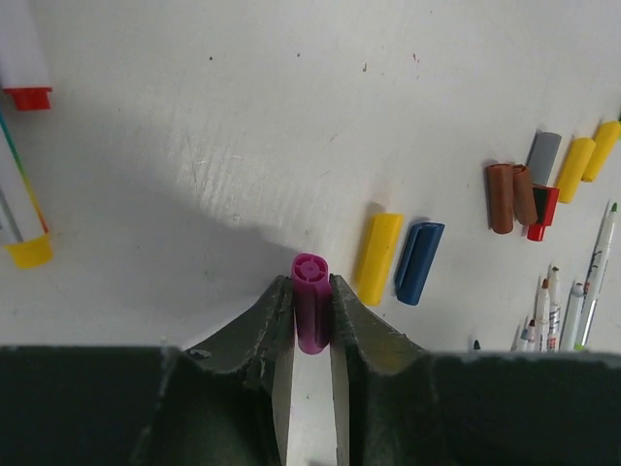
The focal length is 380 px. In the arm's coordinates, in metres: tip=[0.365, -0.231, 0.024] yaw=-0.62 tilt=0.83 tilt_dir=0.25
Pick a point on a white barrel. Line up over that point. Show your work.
White barrel: at (24, 78)
Where the gripper would land: (300, 276)
Offset right in the picture ≈ -0.079 m
Offset up in the picture ≈ 0.070 m
Picture right, in the arm's axes = (cos(yaw), sin(yaw)) = (cos(-0.62), sin(-0.62)) = (0.814, -0.581)
Picture up, in the arm's axes = (-sin(yaw), cos(yaw)) = (0.581, 0.814)
Move = offset right × picture right + offset up × picture up = -0.079 × (0.814, -0.581) + 0.070 × (0.581, 0.814) = (-0.024, 0.103) m
New position = tip + move = (0.365, -0.231) + (-0.024, 0.103) = (0.341, -0.128) m
Length of the move = √((-0.024)² + 0.103²) = 0.106 m
Lined up before moving (within 0.02 m)? 0.106 ≥ 0.02, so no
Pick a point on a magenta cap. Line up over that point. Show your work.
Magenta cap: at (309, 267)
Where the gripper would land: (300, 276)
Offset right in the picture ≈ -0.014 m, ignoring height (the point only appears right of the landing spot because of the viewpoint)
Offset up in the picture ≈ 0.016 m
Picture right, in the arm's axes = (cos(yaw), sin(yaw)) = (cos(-0.62), sin(-0.62)) = (0.814, -0.581)
Picture up, in the arm's axes = (-sin(yaw), cos(yaw)) = (0.581, 0.814)
Move = offset right × picture right + offset up × picture up = -0.014 × (0.814, -0.581) + 0.016 × (0.581, 0.814) = (-0.002, 0.021) m
New position = tip + move = (0.365, -0.231) + (-0.002, 0.021) = (0.363, -0.210) m
Length of the move = √((-0.002)² + 0.021²) = 0.021 m
Lined up before moving (within 0.02 m)? 0.021 ≥ 0.02, so no
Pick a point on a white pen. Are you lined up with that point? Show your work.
White pen: at (576, 298)
Where the gripper would land: (300, 276)
Offset right in the picture ≈ 0.262 m
Offset up in the picture ≈ -0.077 m
Picture right, in the arm's axes = (cos(yaw), sin(yaw)) = (cos(-0.62), sin(-0.62)) = (0.814, -0.581)
Picture up, in the arm's axes = (-sin(yaw), cos(yaw)) = (0.581, 0.814)
Move = offset right × picture right + offset up × picture up = 0.262 × (0.814, -0.581) + (-0.077) × (0.581, 0.814) = (0.169, -0.215) m
New position = tip + move = (0.365, -0.231) + (0.169, -0.215) = (0.534, -0.446) m
Length of the move = √(0.169² + (-0.215)²) = 0.273 m
Lined up (within 0.02 m)? 0.273 ≥ 0.02, so no
